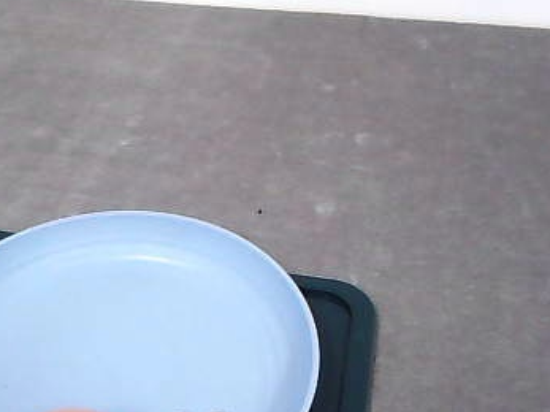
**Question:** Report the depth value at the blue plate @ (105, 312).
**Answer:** 37.2 cm

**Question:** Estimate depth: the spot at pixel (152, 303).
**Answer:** 37.7 cm

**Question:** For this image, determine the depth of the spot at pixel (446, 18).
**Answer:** 67.5 cm

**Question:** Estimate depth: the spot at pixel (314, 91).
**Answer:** 57.5 cm

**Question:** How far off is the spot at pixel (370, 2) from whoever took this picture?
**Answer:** 67.5 cm

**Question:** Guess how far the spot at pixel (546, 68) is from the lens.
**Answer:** 61.1 cm

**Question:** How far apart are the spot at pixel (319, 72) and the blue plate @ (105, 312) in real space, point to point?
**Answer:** 30.6 cm

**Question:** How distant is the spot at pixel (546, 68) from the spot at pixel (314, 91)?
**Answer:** 18.8 cm

